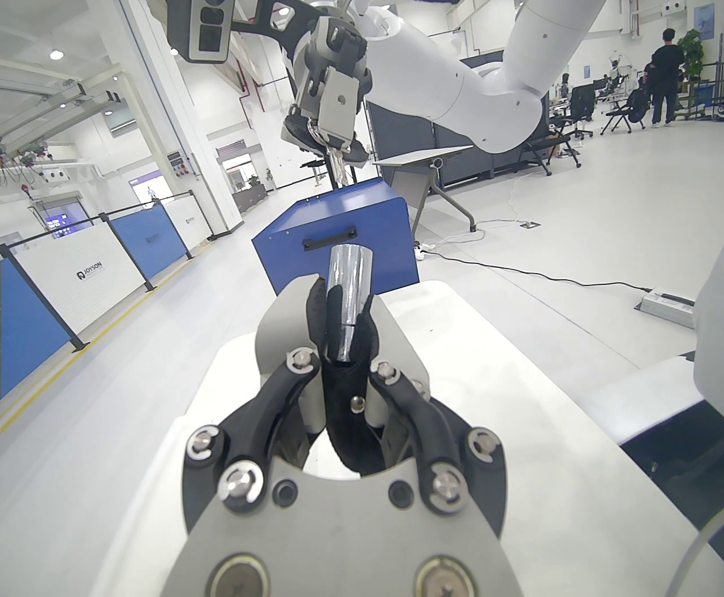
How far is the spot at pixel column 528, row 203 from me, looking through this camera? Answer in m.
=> 2.73
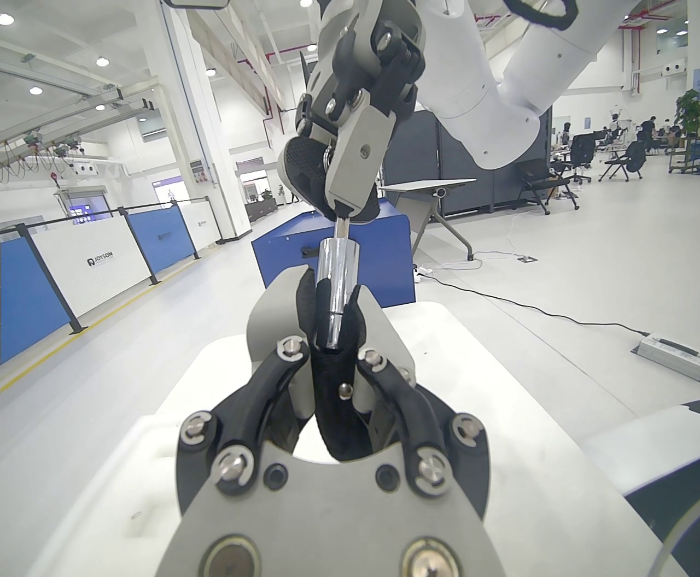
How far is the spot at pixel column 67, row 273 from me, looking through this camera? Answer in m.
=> 2.72
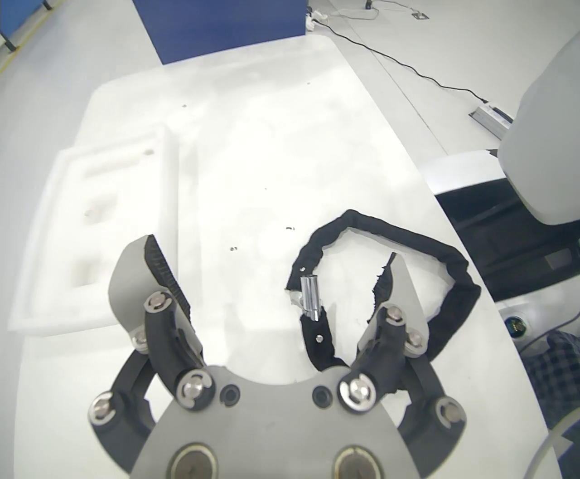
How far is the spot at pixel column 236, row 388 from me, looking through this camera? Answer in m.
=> 0.06
